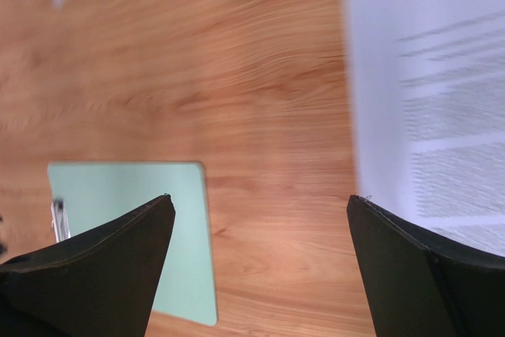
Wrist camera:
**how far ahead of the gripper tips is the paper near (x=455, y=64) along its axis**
Approx. 14.0 centimetres.

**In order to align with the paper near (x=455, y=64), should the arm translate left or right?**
Right.

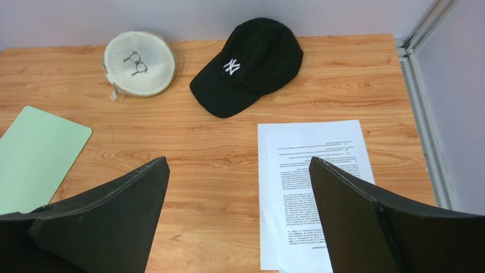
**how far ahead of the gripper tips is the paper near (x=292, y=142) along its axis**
Approx. 24.9 centimetres.

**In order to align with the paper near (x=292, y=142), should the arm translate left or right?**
Right.

